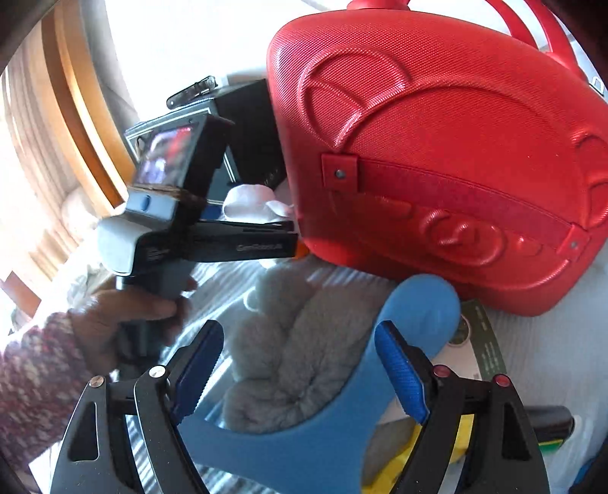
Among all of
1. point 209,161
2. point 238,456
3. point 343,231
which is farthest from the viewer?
point 343,231

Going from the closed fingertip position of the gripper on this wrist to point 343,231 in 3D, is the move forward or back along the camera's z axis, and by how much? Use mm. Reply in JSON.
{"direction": "forward", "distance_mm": 56}

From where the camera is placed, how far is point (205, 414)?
0.541 ft

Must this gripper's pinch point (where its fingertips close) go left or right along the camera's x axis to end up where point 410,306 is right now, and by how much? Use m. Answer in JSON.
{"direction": "right", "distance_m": 0.067}

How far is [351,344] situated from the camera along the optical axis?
135 millimetres

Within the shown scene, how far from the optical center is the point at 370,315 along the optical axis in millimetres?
145

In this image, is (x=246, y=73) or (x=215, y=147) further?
(x=246, y=73)

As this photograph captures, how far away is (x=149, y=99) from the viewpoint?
0.366m

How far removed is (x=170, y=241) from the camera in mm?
123

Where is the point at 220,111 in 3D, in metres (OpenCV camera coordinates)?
(-0.095, -0.179, 0.232)

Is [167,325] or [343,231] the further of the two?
[343,231]

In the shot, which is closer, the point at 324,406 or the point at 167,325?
the point at 324,406

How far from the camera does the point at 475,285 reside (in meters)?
0.151

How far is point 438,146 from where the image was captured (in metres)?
0.101

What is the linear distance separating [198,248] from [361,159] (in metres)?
0.117

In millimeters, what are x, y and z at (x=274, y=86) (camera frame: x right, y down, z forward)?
(-16, -111, 120)

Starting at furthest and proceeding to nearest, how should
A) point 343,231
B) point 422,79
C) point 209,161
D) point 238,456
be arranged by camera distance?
point 343,231 → point 209,161 → point 238,456 → point 422,79

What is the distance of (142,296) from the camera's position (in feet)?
0.380

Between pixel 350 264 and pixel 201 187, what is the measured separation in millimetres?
139

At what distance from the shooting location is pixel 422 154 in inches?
4.33

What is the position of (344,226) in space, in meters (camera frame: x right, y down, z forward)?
(0.035, -0.026, 0.179)

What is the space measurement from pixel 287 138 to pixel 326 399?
16.9 cm

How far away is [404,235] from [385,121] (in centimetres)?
8.2

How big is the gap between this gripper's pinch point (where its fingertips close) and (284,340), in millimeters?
23

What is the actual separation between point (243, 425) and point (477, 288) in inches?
7.89

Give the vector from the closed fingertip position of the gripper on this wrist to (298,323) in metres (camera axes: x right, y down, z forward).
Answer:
(-0.002, 0.005, 0.017)

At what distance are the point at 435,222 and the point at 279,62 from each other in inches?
5.62
